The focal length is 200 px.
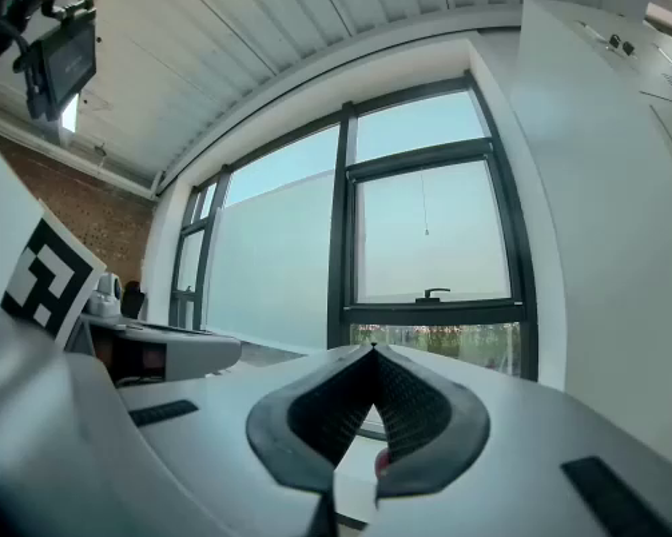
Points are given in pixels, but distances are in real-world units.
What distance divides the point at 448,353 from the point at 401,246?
58.6cm

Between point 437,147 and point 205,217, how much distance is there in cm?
246.2

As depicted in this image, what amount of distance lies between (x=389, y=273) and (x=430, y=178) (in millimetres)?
586

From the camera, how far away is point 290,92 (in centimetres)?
125.4

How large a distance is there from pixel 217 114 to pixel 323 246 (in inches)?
75.94

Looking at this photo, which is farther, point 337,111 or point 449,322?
point 337,111

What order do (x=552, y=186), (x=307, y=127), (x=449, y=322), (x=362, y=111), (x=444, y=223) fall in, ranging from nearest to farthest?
(x=552, y=186)
(x=449, y=322)
(x=444, y=223)
(x=362, y=111)
(x=307, y=127)

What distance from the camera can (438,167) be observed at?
94.1 cm

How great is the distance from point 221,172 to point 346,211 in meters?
1.886

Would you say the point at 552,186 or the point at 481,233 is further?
the point at 481,233

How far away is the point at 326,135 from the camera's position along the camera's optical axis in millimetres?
1425

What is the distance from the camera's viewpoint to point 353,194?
1133mm

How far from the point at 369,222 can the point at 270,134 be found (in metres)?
1.384

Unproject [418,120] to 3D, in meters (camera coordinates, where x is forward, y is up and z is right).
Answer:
(1.055, 0.987, 0.523)

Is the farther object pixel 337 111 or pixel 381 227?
pixel 337 111

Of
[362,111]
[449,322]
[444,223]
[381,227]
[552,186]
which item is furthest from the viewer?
[362,111]

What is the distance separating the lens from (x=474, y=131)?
2.778ft

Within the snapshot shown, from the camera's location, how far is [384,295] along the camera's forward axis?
101.9 cm

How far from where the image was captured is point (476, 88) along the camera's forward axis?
74.7 cm

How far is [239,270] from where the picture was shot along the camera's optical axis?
166.6cm

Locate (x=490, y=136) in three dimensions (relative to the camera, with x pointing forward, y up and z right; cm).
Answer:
(70.9, 67.2, 77.6)

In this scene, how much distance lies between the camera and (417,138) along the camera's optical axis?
1.042m

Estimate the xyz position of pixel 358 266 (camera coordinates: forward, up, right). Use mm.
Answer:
(1117, 10, 125)
